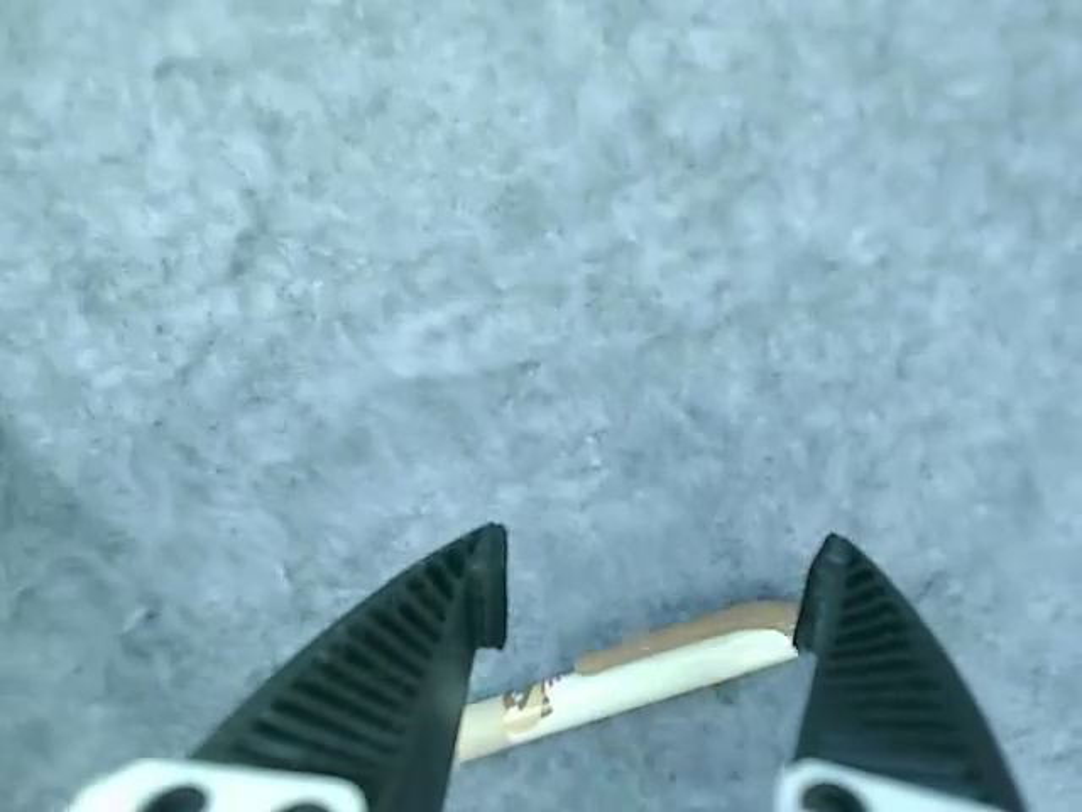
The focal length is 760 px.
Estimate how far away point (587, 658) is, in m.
0.159
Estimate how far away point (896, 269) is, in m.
0.127
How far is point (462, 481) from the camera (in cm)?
14.7
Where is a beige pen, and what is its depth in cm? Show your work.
Pixel: (746, 638)
Endpoints: (615, 646), (634, 707)
Span in the image = sqrt((634 - 615)^2 + (707 - 646)^2) = 64 px
True span: about 1.3 cm
Distance from the camera = focal length * true span / span in the image = 760 * 1.3 / 64 = 15.4 cm
